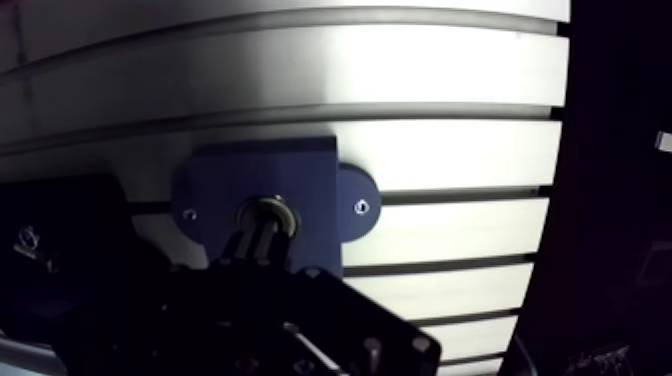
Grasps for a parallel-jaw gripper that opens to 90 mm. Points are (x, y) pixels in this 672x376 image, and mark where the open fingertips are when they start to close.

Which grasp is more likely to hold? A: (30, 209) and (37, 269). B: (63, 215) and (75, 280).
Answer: A

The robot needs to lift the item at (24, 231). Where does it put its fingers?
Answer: [[35, 214], [38, 267]]

